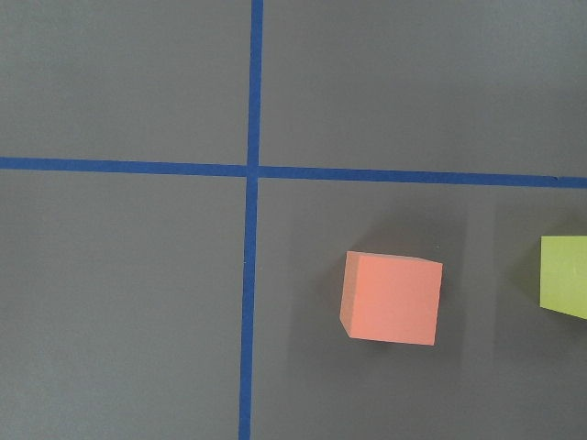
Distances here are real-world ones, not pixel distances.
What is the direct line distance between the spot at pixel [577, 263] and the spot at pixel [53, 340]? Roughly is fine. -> Around 432 mm
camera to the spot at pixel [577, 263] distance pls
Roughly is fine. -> Around 327 mm
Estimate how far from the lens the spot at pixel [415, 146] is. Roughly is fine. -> Around 369 mm
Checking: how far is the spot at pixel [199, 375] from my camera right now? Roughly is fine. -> Around 368 mm
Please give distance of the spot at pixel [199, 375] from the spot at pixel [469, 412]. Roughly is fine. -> Around 238 mm
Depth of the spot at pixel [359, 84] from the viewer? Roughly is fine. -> Around 367 mm
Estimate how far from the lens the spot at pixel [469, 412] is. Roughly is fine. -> Around 373 mm
